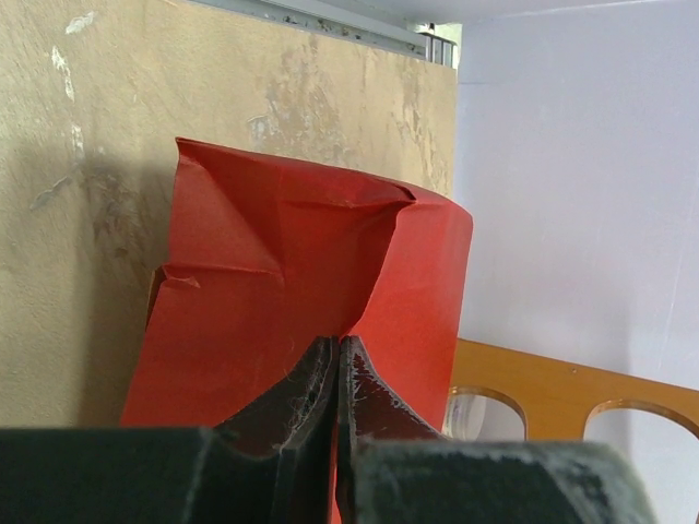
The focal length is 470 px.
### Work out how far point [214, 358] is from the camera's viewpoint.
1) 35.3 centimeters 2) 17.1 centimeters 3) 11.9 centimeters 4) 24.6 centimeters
2)

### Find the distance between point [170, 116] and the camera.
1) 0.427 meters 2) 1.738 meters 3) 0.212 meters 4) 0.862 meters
3)

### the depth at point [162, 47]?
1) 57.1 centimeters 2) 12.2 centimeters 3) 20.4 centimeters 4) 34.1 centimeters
3)

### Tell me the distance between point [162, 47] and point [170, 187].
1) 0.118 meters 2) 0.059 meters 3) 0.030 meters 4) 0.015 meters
2)

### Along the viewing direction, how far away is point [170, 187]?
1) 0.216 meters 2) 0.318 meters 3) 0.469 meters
1)

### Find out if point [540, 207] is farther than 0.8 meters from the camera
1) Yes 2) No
2)

